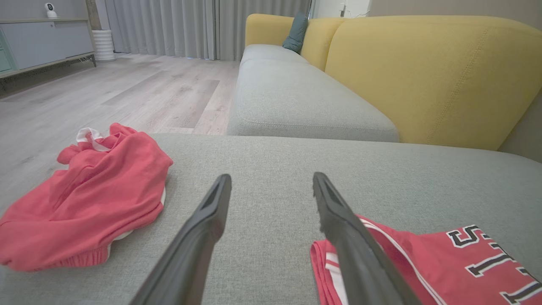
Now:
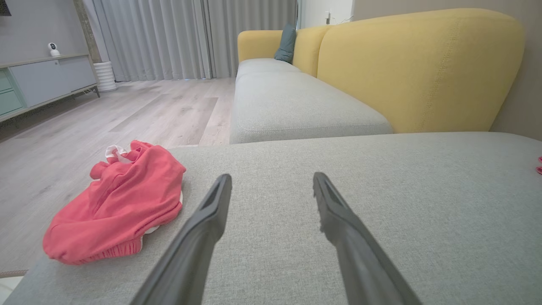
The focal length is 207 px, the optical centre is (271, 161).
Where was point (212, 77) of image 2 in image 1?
[216, 58]
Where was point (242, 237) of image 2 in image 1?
[230, 254]
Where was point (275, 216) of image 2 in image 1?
[271, 231]
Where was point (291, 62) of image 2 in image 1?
[299, 52]
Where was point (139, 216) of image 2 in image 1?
[107, 220]
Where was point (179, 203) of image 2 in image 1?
[160, 204]
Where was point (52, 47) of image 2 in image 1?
[49, 8]
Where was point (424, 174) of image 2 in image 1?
[438, 196]
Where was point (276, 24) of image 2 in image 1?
[288, 10]
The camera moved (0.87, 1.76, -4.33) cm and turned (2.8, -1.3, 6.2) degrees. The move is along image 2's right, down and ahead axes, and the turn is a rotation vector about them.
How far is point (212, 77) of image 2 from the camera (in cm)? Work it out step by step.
Same point in image 1: (216, 58)
Lens distortion: small
Corrected for the turn = (216, 58) rotated by (-2.8, 1.3, -6.2) degrees = (212, 77)
Parallax in x = 212 − 212 = 0 px, too small to triangulate
Depth by eye ≈ 355.9 cm
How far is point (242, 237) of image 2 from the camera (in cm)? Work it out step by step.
Same point in image 1: (230, 254)
Lens distortion: small
Corrected for the turn = (230, 254) rotated by (-2.8, 1.3, -6.2) degrees = (245, 270)
Parallax in y = 270 − 237 = 33 px
Pixels from centre = 270 − 161 = 109 px
Depth = (focal length × move down − pixels from centre × move ahead) ÷ parallax = (207 × 1.76 − 109 × (-4.33)) ÷ 33 = (364.32 − (-471.97)) ÷ 33 = 836.29 ÷ 33 = 25.3 cm
